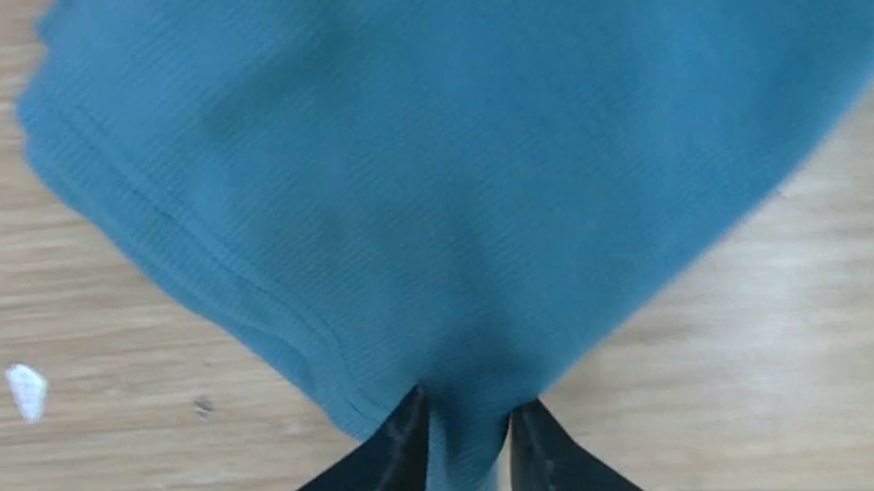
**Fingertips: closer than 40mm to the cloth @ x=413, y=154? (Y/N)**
N

